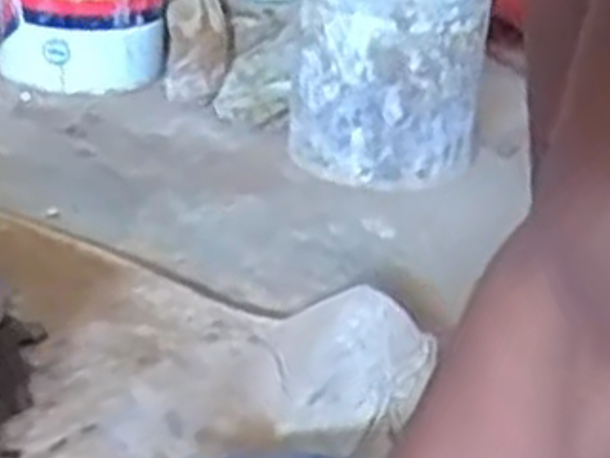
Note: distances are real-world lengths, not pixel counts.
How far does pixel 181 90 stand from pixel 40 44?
0.139m

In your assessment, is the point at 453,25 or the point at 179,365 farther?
the point at 453,25

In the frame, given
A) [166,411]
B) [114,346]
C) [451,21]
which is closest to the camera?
[166,411]

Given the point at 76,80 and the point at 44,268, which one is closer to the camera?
the point at 44,268

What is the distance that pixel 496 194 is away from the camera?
1032mm

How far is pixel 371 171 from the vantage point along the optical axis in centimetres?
105.0

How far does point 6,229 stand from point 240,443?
0.307 metres

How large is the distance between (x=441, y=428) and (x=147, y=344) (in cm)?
41.2

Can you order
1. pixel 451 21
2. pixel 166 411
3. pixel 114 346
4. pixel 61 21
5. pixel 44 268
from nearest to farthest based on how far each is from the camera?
pixel 166 411 < pixel 114 346 < pixel 44 268 < pixel 451 21 < pixel 61 21

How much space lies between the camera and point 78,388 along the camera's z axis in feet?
2.464

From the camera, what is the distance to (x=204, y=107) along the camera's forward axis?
3.927 feet

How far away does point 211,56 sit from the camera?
1.209 metres

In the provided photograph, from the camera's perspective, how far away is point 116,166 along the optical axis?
42.41 inches

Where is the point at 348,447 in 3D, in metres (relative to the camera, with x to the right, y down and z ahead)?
(0.026, 0.127, 0.714)

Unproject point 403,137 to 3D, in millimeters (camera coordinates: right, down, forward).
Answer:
(84, -77, 1038)

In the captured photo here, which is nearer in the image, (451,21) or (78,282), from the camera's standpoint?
(78,282)

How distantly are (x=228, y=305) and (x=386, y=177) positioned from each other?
245 mm

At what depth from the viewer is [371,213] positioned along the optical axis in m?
1.015

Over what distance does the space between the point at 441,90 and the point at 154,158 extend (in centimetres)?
26.2

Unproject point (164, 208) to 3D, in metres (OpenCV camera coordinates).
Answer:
(-0.115, -0.017, 1.016)

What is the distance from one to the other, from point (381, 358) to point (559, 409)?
1.060 ft

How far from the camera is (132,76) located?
1236mm

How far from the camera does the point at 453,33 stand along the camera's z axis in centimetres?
100.6
